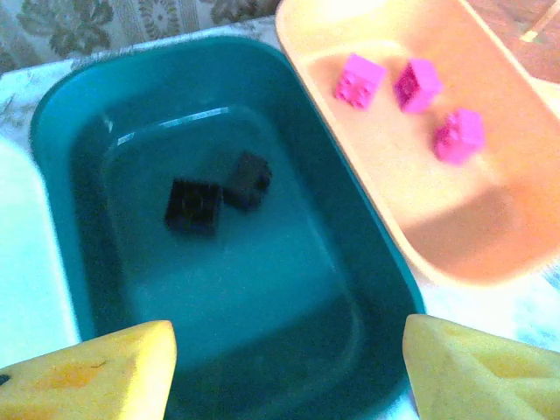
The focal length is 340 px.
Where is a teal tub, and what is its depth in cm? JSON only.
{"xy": [286, 305], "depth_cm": 22.9}
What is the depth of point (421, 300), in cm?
17.5
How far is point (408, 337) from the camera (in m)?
0.090
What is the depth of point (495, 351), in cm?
7.0
